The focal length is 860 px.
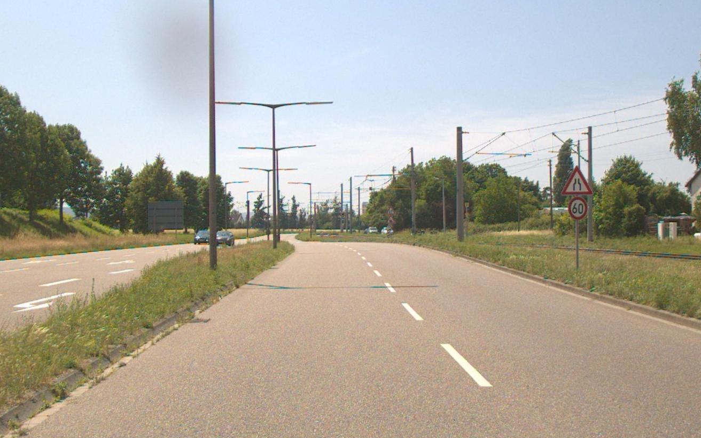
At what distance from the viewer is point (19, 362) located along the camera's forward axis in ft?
27.3

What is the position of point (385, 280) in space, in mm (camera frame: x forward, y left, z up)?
(23010, -939, -1575)

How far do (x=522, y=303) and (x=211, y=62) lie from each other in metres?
13.0

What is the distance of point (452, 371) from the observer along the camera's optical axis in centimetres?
902

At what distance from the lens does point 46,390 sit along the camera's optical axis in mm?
7449

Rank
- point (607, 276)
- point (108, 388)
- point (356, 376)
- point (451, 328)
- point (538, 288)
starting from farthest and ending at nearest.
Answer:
1. point (538, 288)
2. point (607, 276)
3. point (451, 328)
4. point (356, 376)
5. point (108, 388)

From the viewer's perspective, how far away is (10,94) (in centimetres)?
7020

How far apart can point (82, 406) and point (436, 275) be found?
17.9 m

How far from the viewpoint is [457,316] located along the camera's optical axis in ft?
47.1

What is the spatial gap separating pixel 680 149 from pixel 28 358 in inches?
2123

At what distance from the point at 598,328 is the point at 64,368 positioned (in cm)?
773

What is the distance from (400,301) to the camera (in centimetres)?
1714

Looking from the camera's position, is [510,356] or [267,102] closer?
[510,356]

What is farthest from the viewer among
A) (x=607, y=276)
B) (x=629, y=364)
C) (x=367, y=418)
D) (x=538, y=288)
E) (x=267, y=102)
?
(x=267, y=102)

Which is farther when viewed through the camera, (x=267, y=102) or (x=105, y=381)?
(x=267, y=102)

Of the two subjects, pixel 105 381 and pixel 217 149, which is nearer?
pixel 105 381

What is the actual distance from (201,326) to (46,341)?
3.59 m

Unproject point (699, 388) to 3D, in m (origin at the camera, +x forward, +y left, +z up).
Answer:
(8.18, -3.29, -1.53)

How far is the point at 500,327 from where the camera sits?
13.0 meters

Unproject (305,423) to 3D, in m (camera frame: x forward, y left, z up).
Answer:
(6.75, 0.35, -1.53)

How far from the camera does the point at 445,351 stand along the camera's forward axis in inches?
410

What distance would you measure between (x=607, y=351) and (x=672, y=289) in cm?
461

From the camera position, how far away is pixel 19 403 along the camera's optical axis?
22.9 feet
